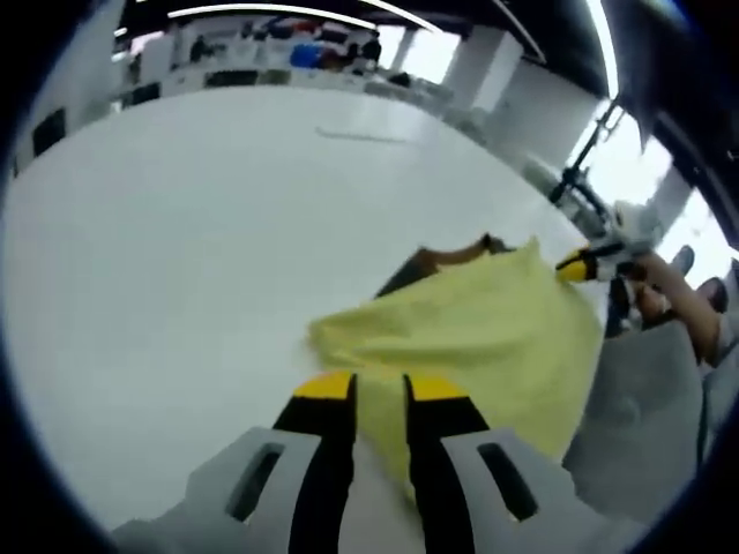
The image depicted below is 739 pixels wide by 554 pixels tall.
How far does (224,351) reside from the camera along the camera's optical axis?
0.126 meters

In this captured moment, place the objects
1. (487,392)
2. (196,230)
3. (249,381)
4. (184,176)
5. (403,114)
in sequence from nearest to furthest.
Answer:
(249,381)
(487,392)
(196,230)
(184,176)
(403,114)

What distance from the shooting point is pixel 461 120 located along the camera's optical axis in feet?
9.340

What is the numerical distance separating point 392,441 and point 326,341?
0.241 feet

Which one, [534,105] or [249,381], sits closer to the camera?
[249,381]

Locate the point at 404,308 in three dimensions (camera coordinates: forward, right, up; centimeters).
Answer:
(18.2, 2.0, -2.7)

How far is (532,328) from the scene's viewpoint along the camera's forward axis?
21.2cm

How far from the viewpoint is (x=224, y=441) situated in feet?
0.297

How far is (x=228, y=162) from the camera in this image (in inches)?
10.06

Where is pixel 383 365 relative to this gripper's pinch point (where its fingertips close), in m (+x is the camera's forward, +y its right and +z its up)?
(0.026, 0.006, -0.009)

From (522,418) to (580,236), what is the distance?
0.740 metres

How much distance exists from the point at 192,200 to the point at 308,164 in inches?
6.46

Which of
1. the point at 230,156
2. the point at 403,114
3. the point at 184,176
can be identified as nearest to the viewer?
the point at 184,176

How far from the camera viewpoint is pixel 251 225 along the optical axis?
0.200m

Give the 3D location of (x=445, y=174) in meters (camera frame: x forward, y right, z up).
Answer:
(0.437, 0.129, 0.187)

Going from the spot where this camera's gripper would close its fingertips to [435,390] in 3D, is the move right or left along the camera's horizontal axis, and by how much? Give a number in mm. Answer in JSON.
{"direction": "right", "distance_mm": 26}

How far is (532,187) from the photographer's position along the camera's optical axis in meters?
0.709

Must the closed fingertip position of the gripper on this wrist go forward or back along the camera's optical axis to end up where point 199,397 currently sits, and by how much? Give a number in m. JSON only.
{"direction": "back", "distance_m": 0.024}

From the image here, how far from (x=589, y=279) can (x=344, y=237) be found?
0.348 meters

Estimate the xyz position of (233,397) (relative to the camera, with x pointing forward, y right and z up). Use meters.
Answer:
(0.110, -0.083, -0.072)

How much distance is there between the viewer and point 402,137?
1.725 ft

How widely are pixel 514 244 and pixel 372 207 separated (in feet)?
0.763

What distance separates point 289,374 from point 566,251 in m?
0.575

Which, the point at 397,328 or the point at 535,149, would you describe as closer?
the point at 397,328

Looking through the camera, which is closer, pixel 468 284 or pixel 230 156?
pixel 468 284

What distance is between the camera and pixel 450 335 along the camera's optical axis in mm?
171

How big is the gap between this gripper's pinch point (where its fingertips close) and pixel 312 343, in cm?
4.9
